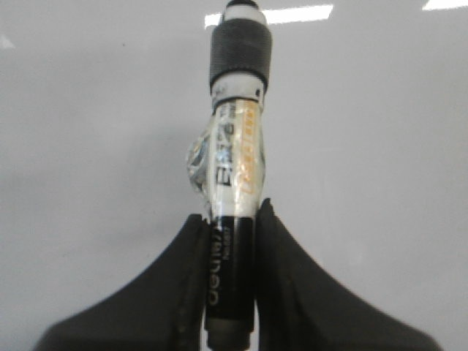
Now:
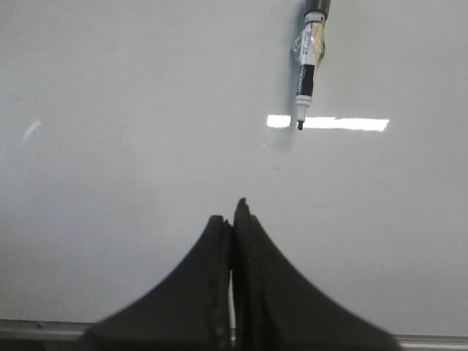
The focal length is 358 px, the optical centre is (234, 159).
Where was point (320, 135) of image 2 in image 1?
hidden
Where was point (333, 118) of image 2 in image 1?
hidden
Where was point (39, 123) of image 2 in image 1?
out of view
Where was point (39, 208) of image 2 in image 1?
out of view
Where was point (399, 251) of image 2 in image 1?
out of view
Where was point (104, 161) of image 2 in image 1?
out of view
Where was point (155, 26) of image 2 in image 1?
out of view
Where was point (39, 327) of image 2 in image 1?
out of view
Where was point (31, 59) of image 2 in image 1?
out of view
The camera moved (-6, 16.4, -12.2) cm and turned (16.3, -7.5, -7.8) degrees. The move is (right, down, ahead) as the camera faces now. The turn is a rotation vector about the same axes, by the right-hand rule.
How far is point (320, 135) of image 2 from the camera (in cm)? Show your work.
In image 1: hidden, so can't triangulate
Depth ≈ 34.5 cm
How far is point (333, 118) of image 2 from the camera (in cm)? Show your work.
In image 1: hidden, so can't triangulate
Depth ≈ 34.5 cm
